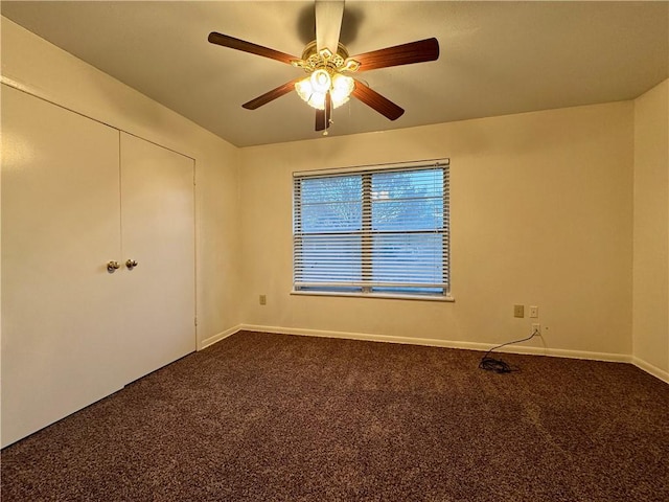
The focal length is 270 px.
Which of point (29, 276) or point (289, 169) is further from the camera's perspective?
point (289, 169)

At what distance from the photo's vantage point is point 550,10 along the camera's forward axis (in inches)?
56.9

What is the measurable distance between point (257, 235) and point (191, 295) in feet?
3.45

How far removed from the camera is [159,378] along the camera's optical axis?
2.22m

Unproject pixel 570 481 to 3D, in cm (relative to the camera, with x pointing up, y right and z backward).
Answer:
(-103, 105, -122)

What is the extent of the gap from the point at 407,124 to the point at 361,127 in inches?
18.8

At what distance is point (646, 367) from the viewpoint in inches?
88.7

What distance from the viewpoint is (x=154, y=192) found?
7.64 ft

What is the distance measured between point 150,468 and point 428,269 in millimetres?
2631

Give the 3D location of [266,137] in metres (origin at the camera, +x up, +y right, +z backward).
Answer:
(1.31, -0.79, -3.16)

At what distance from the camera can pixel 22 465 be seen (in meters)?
1.34

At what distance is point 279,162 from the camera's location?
3.33 meters

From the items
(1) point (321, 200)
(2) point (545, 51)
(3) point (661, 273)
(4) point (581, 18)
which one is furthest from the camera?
(1) point (321, 200)

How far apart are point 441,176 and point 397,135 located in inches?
25.4

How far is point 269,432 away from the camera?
61.5 inches

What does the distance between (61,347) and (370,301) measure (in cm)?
251

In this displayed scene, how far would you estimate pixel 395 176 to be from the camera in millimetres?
3031

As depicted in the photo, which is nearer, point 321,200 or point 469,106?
point 469,106

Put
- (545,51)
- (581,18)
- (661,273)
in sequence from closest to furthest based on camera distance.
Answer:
(581,18) < (545,51) < (661,273)

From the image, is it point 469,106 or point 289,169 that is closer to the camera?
point 469,106

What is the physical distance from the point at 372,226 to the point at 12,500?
9.71 ft

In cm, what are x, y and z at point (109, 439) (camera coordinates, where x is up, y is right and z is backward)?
(-105, -125, -152)

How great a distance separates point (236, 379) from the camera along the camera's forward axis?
221cm
